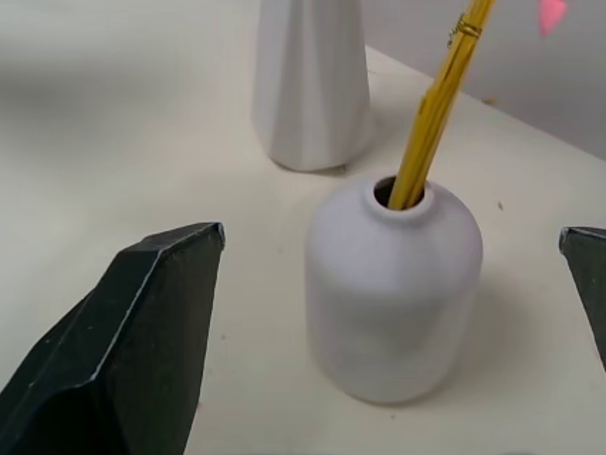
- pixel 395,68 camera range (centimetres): 43.2
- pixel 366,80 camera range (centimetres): 33.3
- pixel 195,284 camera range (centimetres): 9.0
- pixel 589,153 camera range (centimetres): 36.4
